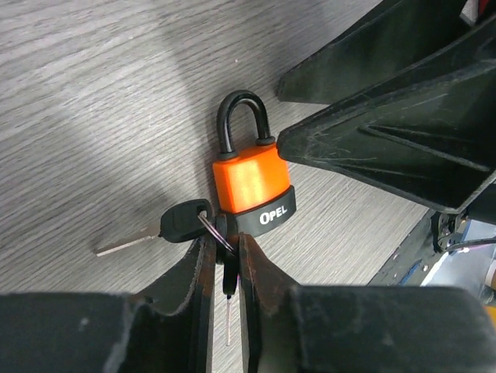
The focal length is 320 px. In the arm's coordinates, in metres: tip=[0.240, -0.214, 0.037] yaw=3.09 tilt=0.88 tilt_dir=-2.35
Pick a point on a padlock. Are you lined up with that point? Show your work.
Padlock: at (256, 193)
Spot straight below the gripper: (195, 223)
Error right in the image: about 0.022 m
Error up in the image: about 0.017 m
Image right, in the arm's axes = (cos(yaw), sin(yaw)) = (cos(3.09), sin(3.09)) = (-0.999, 0.052)
Image up, in the arm's axes = (-sin(yaw), cos(yaw)) = (-0.052, -0.999)
Move = error right * image right + error up * image up = 0.022 * (-0.999, 0.052) + 0.017 * (-0.052, -0.999) = (-0.023, -0.016) m
Target = tip + move = (0.240, -0.214) + (-0.023, -0.016) = (0.217, -0.230) m
Length of the move = sqrt((-0.023)^2 + (-0.016)^2) = 0.028 m
Lined up (within 0.02 m)? 0.028 >= 0.02, so no
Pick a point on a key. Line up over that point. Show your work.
Key: at (179, 223)
Spot straight below the gripper: (195, 223)
Error right in the image: about -0.023 m
Error up in the image: about 0.011 m
Image right, in the arm's axes = (cos(yaw), sin(yaw)) = (cos(3.09), sin(3.09)) = (-0.999, 0.052)
Image up, in the arm's axes = (-sin(yaw), cos(yaw)) = (-0.052, -0.999)
Move = error right * image right + error up * image up = -0.023 * (-0.999, 0.052) + 0.011 * (-0.052, -0.999) = (0.022, -0.012) m
Target = tip + move = (0.240, -0.214) + (0.022, -0.012) = (0.262, -0.226) m
Length of the move = sqrt(0.022^2 + (-0.012)^2) = 0.025 m
Already lined up (within 0.02 m)? 0.025 >= 0.02, so no
